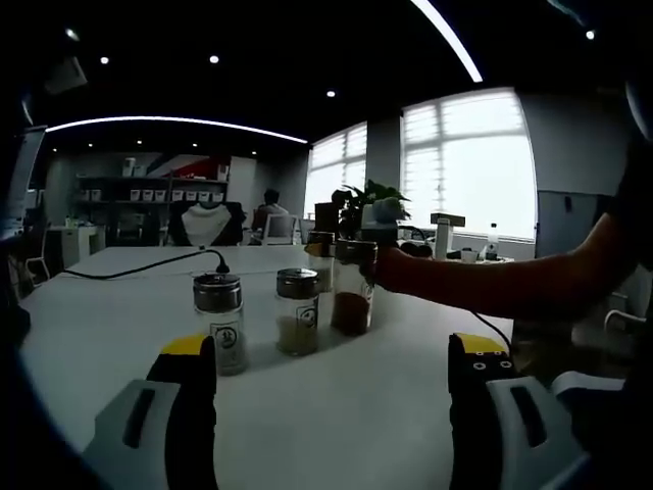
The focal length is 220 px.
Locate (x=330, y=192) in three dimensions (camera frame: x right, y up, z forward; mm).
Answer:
(-70, 934, 3803)

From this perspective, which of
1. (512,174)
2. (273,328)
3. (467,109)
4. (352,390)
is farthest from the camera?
(467,109)

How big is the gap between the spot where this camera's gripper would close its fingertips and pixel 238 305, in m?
0.087

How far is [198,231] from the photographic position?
103.4 cm

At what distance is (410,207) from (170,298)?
104.14 inches

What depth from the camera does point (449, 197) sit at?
2.140m

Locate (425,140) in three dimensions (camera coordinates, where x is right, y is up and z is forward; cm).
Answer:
(117.0, 131.9, 232.1)

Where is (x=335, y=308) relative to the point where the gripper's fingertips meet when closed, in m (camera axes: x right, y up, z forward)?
(0.004, -0.035, 0.150)

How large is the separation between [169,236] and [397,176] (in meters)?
2.580

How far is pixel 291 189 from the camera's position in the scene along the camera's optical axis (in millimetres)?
4802

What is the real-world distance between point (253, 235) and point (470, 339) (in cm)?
289.3

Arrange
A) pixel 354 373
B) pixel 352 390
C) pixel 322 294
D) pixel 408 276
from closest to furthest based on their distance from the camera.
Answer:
pixel 352 390 → pixel 354 373 → pixel 408 276 → pixel 322 294

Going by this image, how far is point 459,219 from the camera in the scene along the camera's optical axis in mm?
1573

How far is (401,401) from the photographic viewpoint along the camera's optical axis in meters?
0.137

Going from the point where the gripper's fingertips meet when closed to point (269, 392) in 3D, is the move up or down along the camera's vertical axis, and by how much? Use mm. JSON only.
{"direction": "down", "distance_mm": 73}

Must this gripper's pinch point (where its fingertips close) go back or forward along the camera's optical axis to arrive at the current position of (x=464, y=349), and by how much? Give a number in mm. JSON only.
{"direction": "back", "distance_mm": 46}

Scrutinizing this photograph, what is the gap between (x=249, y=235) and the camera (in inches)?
107.08

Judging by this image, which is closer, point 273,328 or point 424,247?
point 273,328

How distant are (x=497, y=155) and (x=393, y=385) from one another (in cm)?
246.3

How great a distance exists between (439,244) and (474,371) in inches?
41.77

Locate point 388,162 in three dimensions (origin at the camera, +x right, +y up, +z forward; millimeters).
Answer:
(748, 1120, 2746)

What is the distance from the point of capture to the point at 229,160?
14.897ft

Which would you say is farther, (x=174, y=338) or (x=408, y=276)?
(x=408, y=276)

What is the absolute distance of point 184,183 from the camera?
12.586 ft

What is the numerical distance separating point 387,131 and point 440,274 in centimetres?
304.7

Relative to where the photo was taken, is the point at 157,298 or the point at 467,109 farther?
the point at 467,109

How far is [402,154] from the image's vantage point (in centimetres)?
258.5
